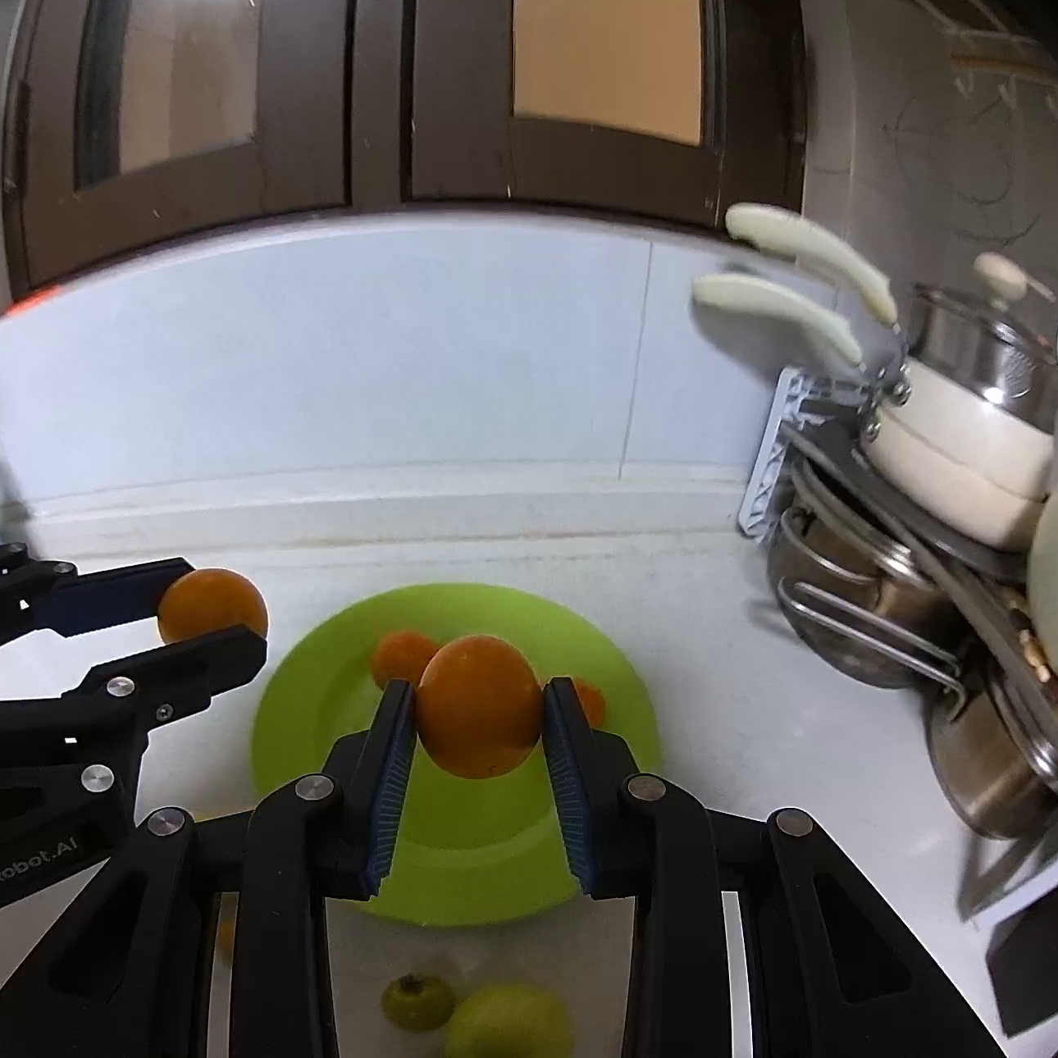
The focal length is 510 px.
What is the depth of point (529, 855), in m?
0.206
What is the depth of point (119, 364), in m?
0.303
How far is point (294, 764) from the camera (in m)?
0.237
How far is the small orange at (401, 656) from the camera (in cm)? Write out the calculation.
Actual size ≈ 3.9 cm
Endpoints: (381, 689), (418, 630)
Apparent size = √((418 − 381)² + (689 − 630)²) = 70 px
Distance from the camera = focal length × actual size / apparent size = 510 × 3.9 / 70 = 28.4 cm
